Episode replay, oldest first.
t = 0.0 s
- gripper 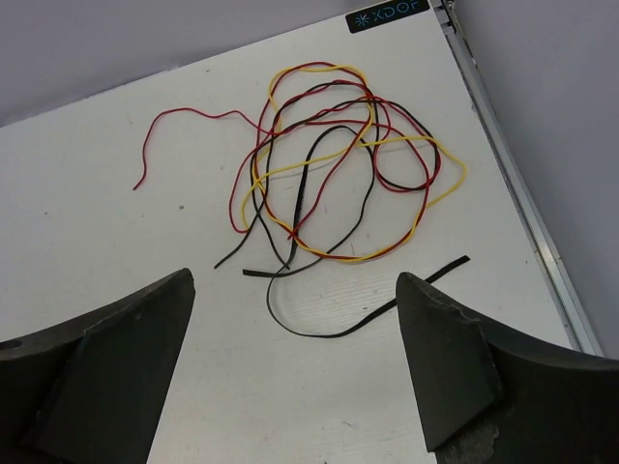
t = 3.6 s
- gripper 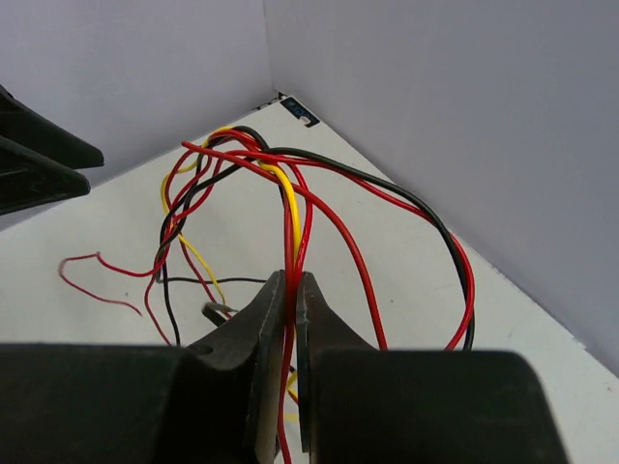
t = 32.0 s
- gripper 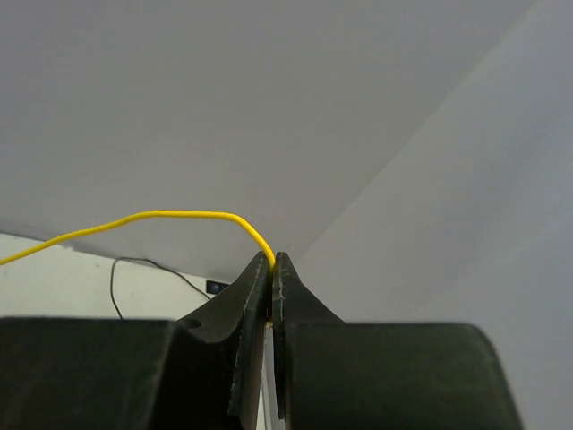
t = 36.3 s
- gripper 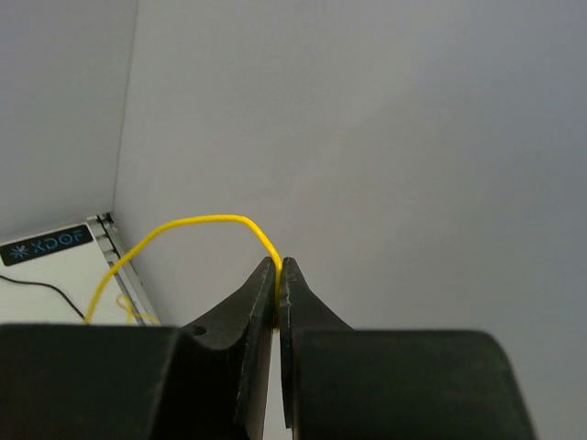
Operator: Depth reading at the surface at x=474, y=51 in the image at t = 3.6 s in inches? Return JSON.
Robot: {"estimate_in": 17.8}
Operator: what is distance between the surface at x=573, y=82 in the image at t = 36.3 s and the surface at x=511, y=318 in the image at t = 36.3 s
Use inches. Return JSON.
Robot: {"estimate_in": 4.0}
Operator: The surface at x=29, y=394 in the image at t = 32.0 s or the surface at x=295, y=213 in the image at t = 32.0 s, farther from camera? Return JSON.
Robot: {"estimate": "surface at x=295, y=213 in the image at t = 32.0 s"}
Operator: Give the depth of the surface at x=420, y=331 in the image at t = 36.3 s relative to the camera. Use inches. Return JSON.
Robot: {"estimate_in": 1.4}
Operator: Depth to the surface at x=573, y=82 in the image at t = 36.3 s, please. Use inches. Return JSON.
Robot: {"estimate_in": 4.9}
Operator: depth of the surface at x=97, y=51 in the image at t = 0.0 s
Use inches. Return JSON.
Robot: {"estimate_in": 20.0}
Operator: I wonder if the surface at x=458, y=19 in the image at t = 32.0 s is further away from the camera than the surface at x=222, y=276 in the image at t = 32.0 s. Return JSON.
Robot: {"estimate": false}
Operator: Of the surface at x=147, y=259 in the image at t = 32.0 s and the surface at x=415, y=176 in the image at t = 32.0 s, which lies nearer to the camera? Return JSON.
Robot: {"estimate": "surface at x=415, y=176 in the image at t = 32.0 s"}
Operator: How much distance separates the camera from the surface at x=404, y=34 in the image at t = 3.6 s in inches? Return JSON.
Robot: {"estimate_in": 20.5}
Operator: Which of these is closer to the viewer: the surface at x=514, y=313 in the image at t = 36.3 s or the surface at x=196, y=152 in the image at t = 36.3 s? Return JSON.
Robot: {"estimate": "surface at x=514, y=313 in the image at t = 36.3 s"}
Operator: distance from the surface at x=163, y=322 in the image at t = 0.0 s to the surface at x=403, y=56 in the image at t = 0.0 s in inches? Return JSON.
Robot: {"estimate_in": 19.2}
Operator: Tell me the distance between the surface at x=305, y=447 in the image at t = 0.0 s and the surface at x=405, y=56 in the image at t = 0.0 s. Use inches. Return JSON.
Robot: {"estimate_in": 19.1}
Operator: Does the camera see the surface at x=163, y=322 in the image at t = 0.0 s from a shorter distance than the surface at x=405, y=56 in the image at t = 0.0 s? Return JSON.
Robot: {"estimate": true}
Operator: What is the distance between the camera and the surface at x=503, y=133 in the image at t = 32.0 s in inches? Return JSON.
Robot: {"estimate_in": 16.1}
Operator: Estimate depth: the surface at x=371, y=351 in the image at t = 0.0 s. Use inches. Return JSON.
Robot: {"estimate_in": 16.2}
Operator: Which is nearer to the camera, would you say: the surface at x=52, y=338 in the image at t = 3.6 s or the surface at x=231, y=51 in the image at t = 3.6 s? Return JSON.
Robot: {"estimate": "surface at x=52, y=338 in the image at t = 3.6 s"}
